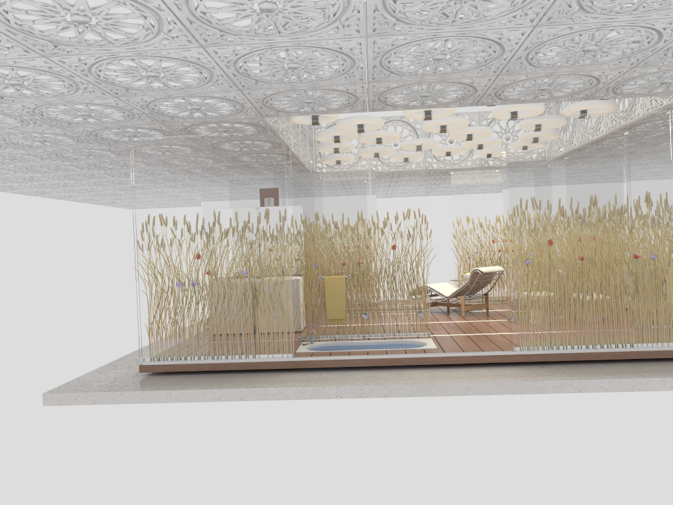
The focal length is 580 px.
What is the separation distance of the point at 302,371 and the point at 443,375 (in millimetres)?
1622

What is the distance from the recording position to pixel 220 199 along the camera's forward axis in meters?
6.70

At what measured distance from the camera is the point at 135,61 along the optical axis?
4.59 metres

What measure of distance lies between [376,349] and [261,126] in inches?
122

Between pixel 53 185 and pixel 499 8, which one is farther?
pixel 53 185

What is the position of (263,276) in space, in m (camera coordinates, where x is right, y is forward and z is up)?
(-0.84, 6.69, -0.28)

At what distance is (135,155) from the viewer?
675cm

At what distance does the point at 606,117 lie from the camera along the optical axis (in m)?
6.43

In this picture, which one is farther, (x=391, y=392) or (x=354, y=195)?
(x=354, y=195)

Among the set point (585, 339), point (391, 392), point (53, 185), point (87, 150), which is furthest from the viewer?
point (53, 185)

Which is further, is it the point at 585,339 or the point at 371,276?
the point at 371,276

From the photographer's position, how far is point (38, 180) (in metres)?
11.7

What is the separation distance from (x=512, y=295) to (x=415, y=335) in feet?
5.66

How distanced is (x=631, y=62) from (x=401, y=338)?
14.1 ft

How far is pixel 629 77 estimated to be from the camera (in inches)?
223

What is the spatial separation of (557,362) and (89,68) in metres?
5.64

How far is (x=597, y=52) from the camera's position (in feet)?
15.9

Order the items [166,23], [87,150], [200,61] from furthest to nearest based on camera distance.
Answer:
[87,150]
[200,61]
[166,23]

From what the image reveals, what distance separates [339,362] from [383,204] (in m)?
2.31

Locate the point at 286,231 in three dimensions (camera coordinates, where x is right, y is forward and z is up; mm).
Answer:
(-567, 6662, 244)

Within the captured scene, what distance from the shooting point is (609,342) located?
21.2 ft

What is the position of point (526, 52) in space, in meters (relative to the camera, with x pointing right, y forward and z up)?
(1.55, 4.76, 1.63)

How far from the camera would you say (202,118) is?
6.69 m
